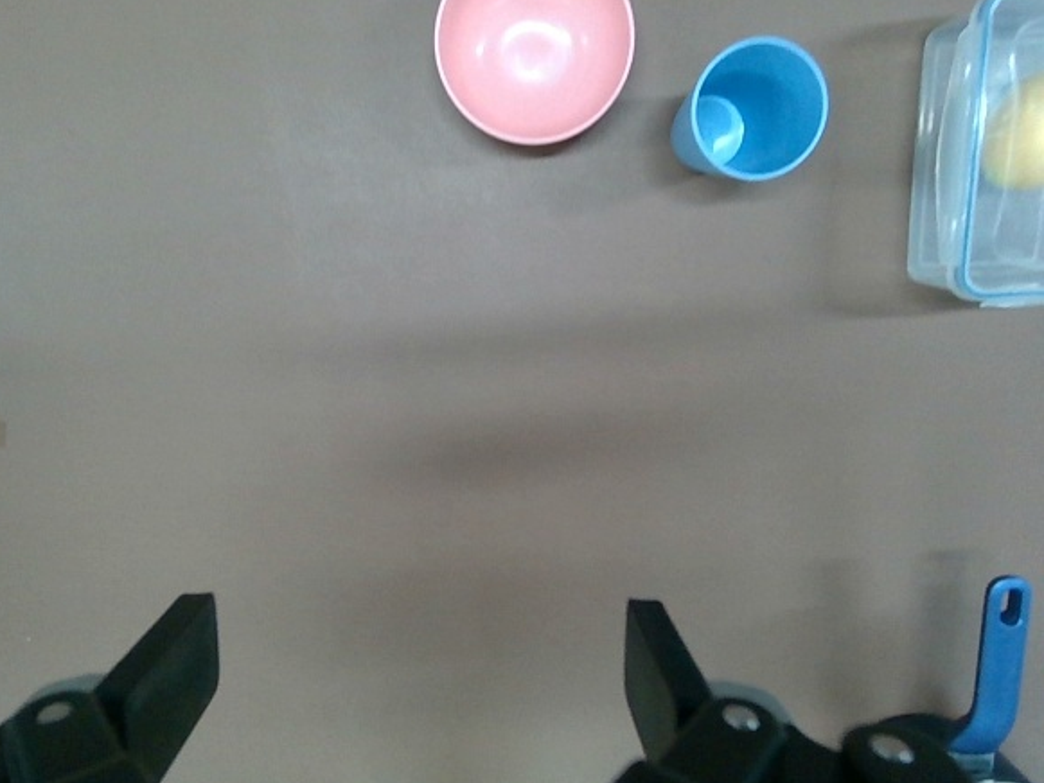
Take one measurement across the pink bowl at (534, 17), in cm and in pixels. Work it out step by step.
Physical size ≈ 13.3 cm
Edge pixels: (435, 38), (633, 38)
Size in the image = 633 − 435 = 198 px
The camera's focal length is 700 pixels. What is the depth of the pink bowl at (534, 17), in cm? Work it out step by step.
Depth = focal length × physical size ÷ size in the image = 700 × 13.3 ÷ 198 = 47.0 cm
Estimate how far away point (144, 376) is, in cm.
56.8
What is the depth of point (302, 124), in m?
0.528
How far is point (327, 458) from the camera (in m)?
0.576
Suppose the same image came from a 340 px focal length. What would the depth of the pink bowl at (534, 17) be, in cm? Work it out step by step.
Depth = focal length × physical size ÷ size in the image = 340 × 13.3 ÷ 198 = 22.8 cm
